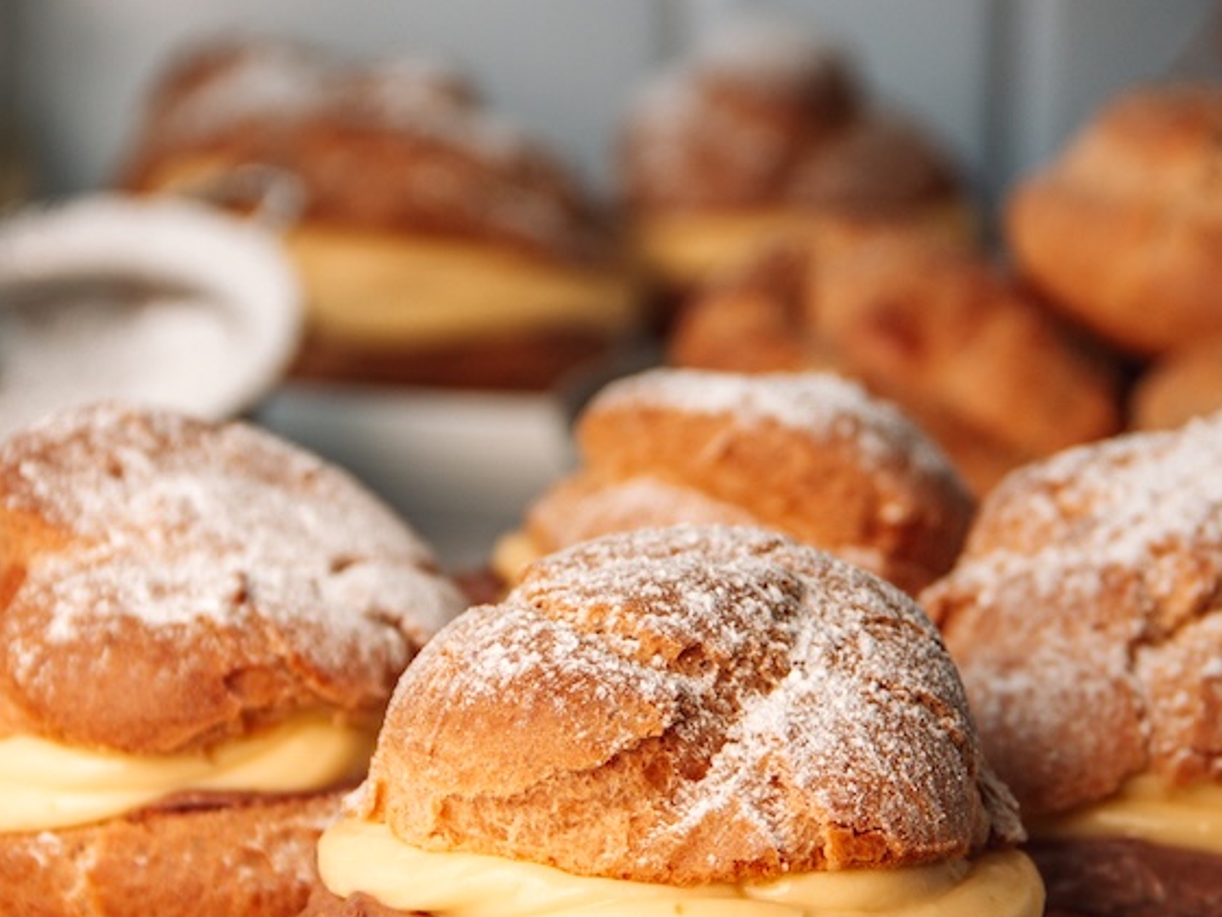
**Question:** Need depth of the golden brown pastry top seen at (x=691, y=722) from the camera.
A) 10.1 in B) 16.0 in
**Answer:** B) 16.0 in

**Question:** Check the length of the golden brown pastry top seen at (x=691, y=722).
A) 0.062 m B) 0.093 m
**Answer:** A) 0.062 m

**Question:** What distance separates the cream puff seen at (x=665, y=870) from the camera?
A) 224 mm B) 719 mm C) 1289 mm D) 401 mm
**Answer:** D) 401 mm

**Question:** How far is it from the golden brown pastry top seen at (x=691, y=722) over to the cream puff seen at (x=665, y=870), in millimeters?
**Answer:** 16 mm

